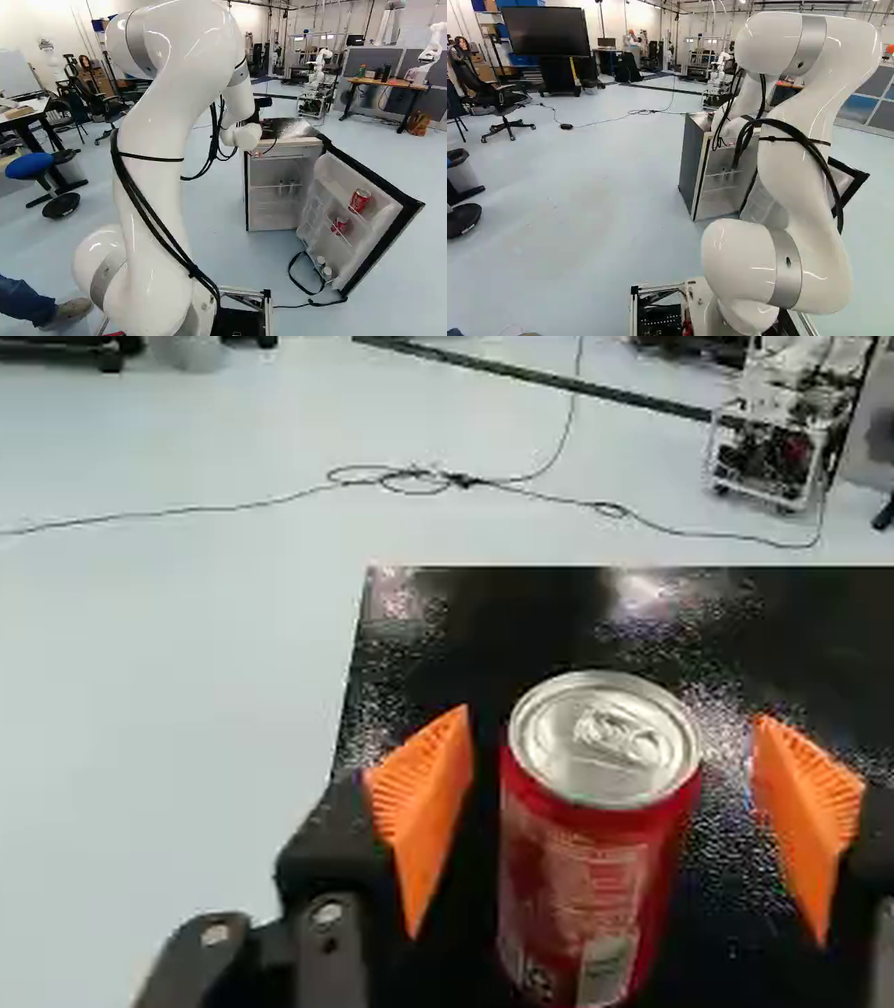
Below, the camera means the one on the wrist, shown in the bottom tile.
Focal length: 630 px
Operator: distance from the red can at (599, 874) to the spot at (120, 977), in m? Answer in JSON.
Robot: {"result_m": 1.076}
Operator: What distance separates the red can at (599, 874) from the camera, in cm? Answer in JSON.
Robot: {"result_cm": 20.4}
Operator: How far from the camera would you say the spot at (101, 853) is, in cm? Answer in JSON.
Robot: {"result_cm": 127.0}
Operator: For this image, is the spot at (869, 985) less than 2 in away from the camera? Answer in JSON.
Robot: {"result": false}
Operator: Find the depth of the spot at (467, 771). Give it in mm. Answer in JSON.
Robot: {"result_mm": 198}
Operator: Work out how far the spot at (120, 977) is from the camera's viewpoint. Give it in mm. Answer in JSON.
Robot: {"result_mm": 1085}
